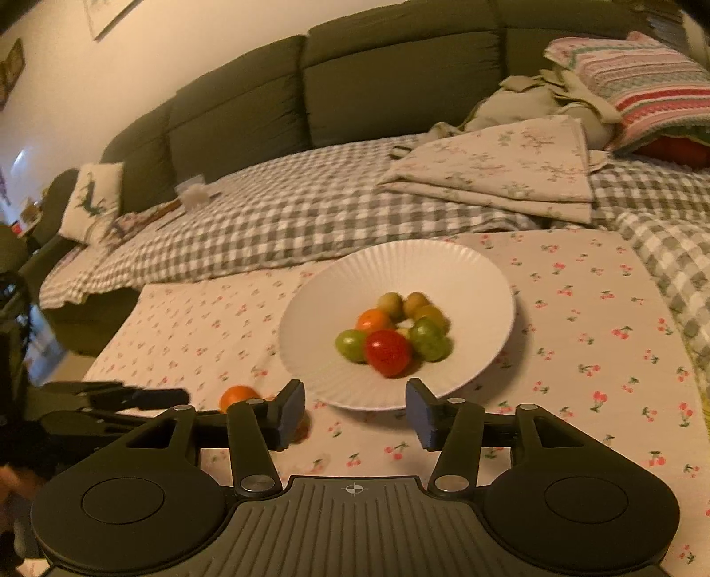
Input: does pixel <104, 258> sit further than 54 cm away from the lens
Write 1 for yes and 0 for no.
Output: 1
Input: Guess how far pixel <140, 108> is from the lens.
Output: 110.6 cm
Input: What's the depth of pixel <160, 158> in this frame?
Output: 104.5 cm
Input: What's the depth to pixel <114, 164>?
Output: 105.6 cm
